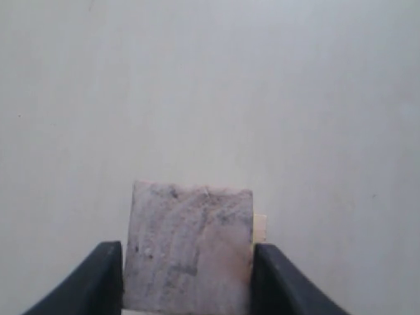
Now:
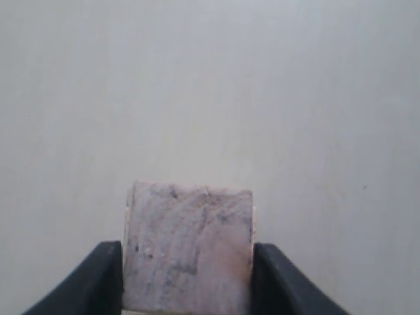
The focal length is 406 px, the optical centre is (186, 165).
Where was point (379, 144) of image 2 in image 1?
[389, 150]
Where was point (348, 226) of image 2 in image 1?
[357, 231]
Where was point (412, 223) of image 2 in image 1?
out of view
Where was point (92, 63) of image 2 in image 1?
[109, 70]
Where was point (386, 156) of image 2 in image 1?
[396, 162]
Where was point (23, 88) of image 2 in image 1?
[44, 94]
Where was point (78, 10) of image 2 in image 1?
[97, 20]
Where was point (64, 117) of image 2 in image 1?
[82, 122]
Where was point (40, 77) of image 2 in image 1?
[61, 83]
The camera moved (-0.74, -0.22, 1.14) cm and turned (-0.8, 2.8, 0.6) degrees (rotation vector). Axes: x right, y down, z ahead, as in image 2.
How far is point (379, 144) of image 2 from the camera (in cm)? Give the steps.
Match in image 1: (389, 150)
Lens distortion: small
Corrected for the turn = (389, 150) rotated by (0.8, -2.8, -0.6) degrees = (365, 143)
Shift in x = 365 - 379 = -14 px
Pixels from centre = 365 - 186 = 179 px
Depth = (focal length * move right - pixels from centre * move ahead) / shift = (406 * (-0.74) - 179 * 1.14) / (-14) = (-300.44 - 204.06) / (-14) = -504.5 / (-14) = 36.0 cm
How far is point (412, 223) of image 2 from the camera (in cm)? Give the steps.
Match in image 1: out of view, so can't triangulate
Estimated depth ≈ 34.6 cm
